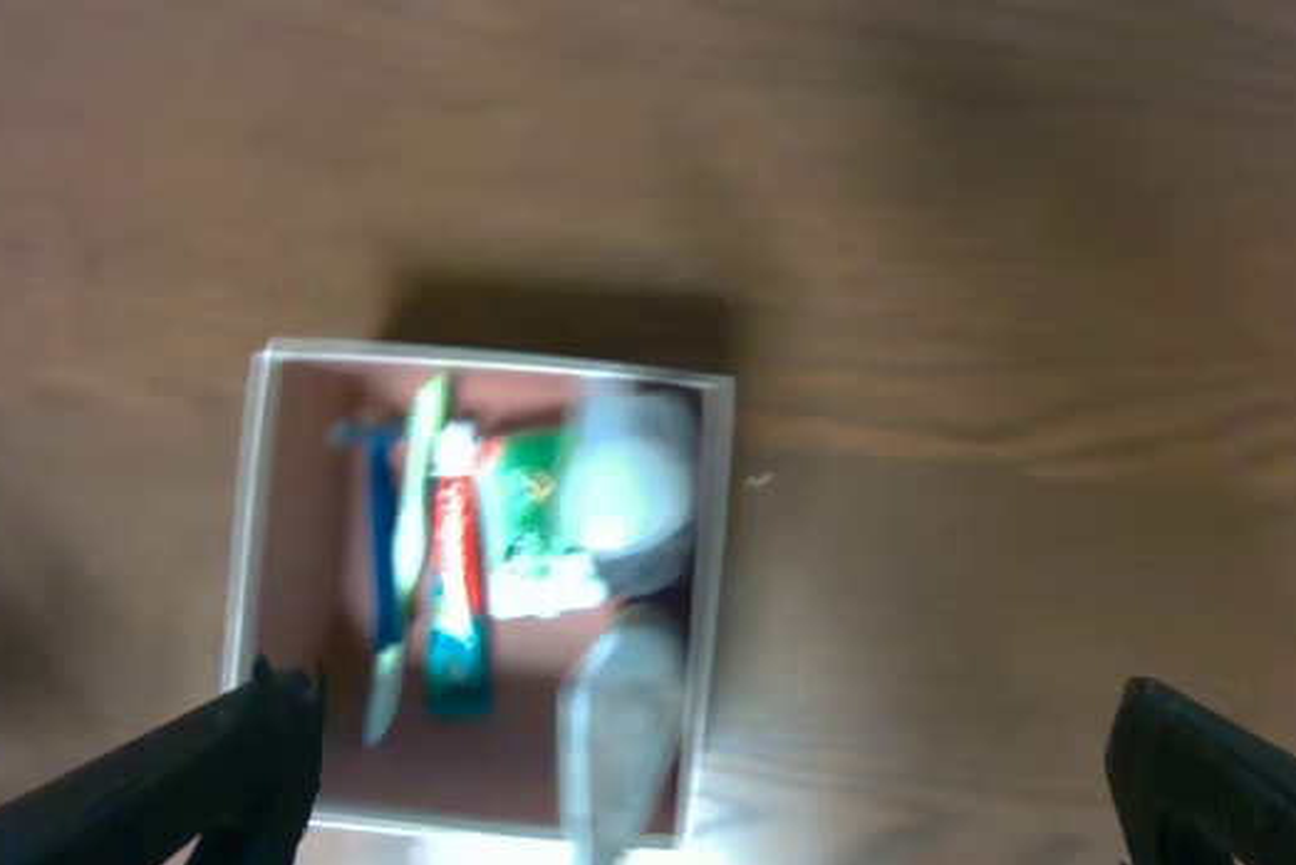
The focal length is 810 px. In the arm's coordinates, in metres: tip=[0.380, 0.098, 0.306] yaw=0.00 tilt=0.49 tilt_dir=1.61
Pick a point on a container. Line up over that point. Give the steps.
Container: pixel (457, 777)
Going straight down, the gripper lands at: (727, 551)
Error right in the picture: about -0.128 m
Error up in the picture: about -0.105 m
Picture right, in the arm's axes = (cos(yaw), sin(yaw)) = (cos(0.00), sin(0.00)) = (1.000, 0.000)
Picture up, in the arm's axes = (-sin(yaw), cos(yaw)) = (0.000, 1.000)
Move = error right * picture right + error up * picture up = -0.128 * (1.000, 0.000) + (-0.105) * (0.000, 1.000) = (-0.128, -0.105) m
Goal = tip + move = (0.380, 0.098) + (-0.128, -0.105) = (0.252, -0.007) m
Length of the move = sqrt((-0.128)^2 + (-0.105)^2) = 0.166 m
Lined up before moving (within 0.02 m)? 0.166 >= 0.02, so no
